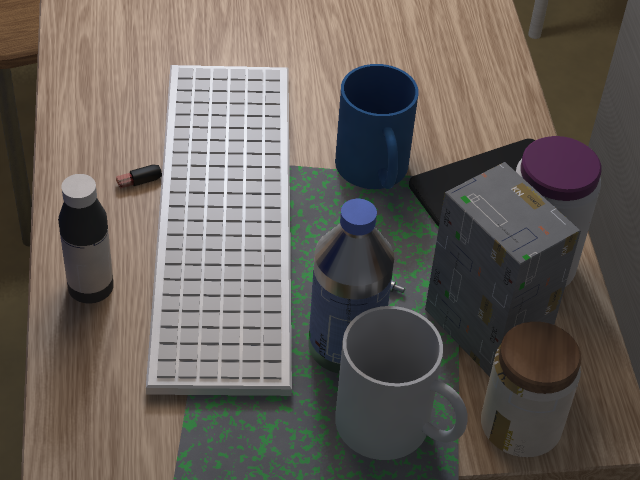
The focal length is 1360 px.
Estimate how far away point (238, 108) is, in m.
1.45
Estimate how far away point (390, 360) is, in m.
1.21
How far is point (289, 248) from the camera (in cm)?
132.6
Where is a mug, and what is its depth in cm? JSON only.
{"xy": [372, 136], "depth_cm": 134.7}
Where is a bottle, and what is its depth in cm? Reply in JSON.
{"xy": [85, 241], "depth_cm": 122.2}
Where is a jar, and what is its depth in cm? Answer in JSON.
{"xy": [531, 389], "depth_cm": 112.1}
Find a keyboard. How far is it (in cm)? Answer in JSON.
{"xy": [223, 236], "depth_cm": 133.0}
